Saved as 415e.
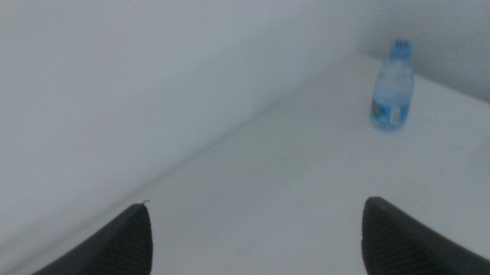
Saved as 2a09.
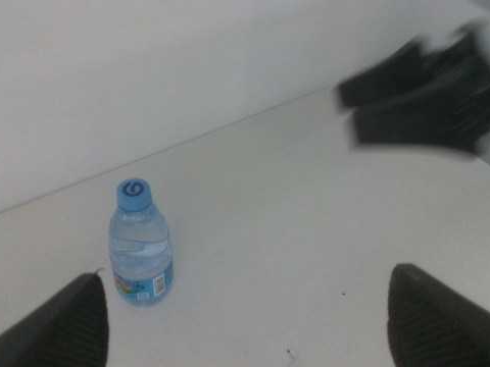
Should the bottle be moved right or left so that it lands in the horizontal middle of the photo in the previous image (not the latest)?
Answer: left
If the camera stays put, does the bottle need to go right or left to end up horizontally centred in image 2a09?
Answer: right
